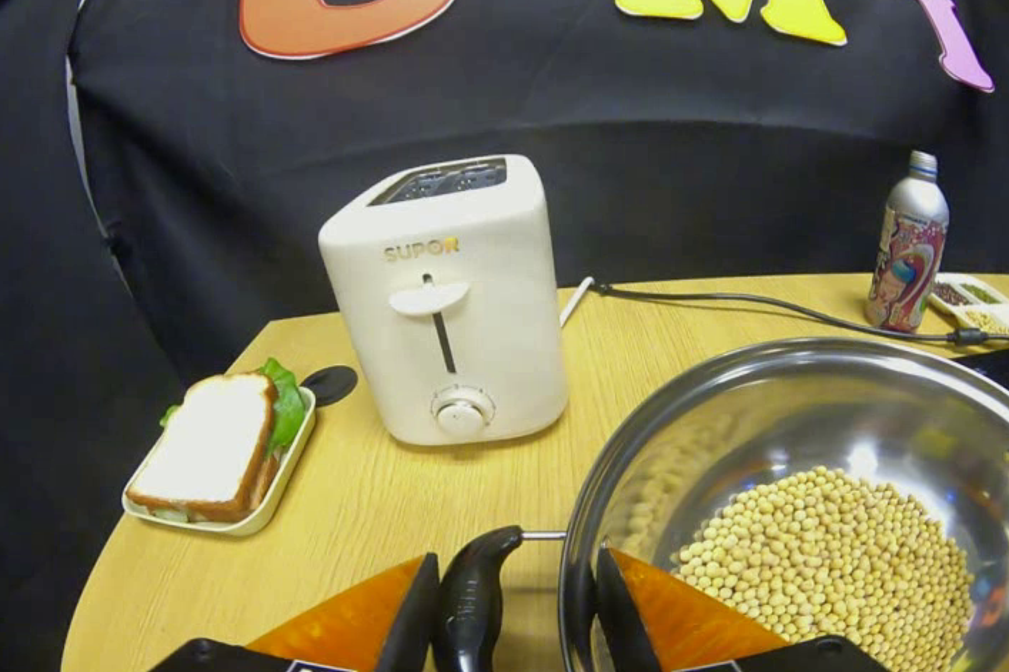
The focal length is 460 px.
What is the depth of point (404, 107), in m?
0.409
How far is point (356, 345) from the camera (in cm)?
23.1
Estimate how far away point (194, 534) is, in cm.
21.7
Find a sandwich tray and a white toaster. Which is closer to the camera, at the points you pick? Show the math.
Sandwich tray: pixel (251, 522), depth: about 21.4 cm
White toaster: pixel (435, 248), depth: about 19.1 cm
Compare the depths: 19.1 < 21.4
Closer to the camera: white toaster
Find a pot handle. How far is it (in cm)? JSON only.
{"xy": [467, 629], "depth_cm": 10.9}
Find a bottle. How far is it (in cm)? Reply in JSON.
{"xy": [905, 273], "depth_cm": 29.1}
